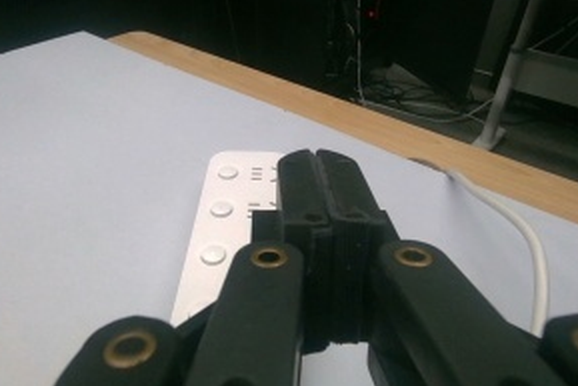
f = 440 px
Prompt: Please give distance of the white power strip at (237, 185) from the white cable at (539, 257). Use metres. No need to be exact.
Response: 0.20 m

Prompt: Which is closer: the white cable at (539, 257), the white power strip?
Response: the white cable

